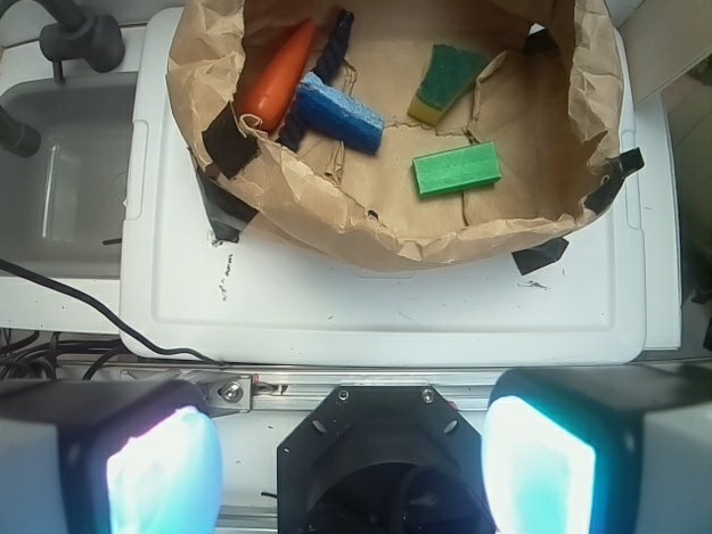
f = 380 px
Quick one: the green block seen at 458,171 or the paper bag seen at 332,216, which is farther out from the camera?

green block

